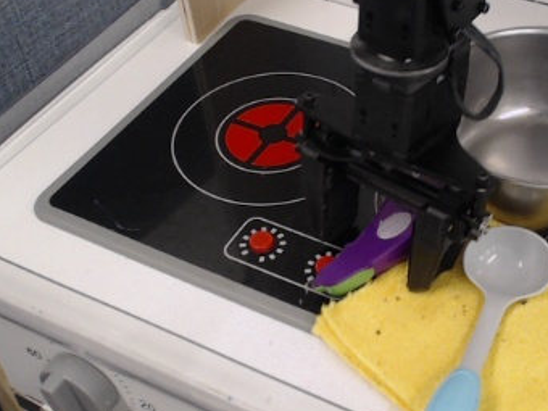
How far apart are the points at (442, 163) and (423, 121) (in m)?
0.02
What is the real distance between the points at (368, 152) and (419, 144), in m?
0.02
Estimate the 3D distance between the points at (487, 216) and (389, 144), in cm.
5.2
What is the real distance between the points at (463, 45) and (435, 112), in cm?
3.0
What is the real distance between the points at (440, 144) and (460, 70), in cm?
3.2
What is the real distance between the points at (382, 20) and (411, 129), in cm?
4.9
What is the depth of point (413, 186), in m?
0.42
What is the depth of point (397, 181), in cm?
42.7
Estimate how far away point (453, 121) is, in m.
0.43
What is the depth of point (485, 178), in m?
0.40
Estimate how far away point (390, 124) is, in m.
0.40
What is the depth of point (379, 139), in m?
0.41
